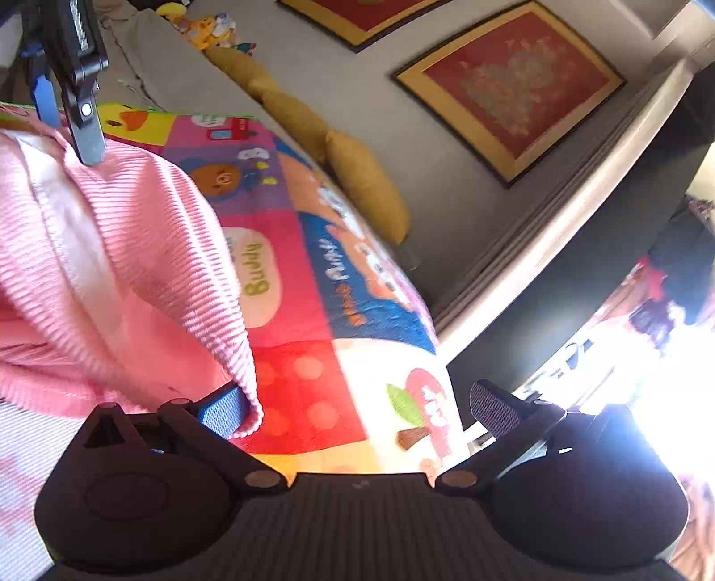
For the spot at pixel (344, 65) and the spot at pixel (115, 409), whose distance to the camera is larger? the spot at pixel (344, 65)
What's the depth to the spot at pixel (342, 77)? 120.7 cm
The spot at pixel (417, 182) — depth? 120.5 cm
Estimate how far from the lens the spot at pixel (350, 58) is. 120.0 cm
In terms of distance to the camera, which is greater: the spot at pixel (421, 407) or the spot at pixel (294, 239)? the spot at pixel (294, 239)
